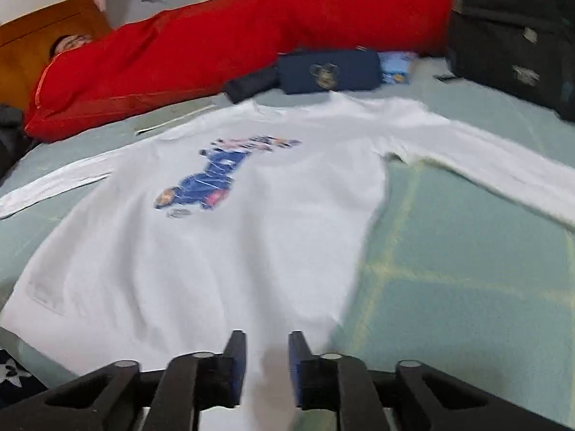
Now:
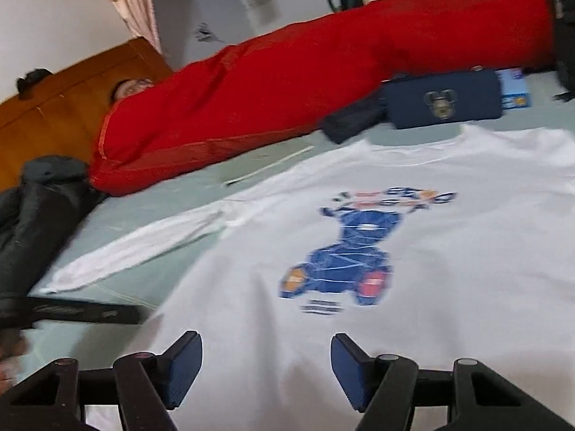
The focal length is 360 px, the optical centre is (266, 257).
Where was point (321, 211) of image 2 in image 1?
[200, 151]
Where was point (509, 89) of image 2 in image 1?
[391, 67]
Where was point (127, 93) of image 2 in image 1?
[66, 47]
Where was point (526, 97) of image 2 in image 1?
[405, 75]
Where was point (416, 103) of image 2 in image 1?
[304, 74]
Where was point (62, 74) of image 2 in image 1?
[9, 26]
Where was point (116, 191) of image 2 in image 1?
[47, 137]
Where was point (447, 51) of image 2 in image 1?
[347, 32]
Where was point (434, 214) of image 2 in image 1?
[276, 155]
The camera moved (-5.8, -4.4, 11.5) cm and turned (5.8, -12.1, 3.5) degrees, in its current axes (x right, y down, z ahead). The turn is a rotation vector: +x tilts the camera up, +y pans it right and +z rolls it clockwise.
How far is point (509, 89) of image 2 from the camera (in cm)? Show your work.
Same point in image 1: (391, 67)
Lens distortion: too large to triangulate
Depth by eye ≈ 42.7 cm
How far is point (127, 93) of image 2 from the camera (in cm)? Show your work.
Same point in image 1: (66, 47)
Lens distortion: too large to triangulate
Depth by eye ≈ 125.4 cm
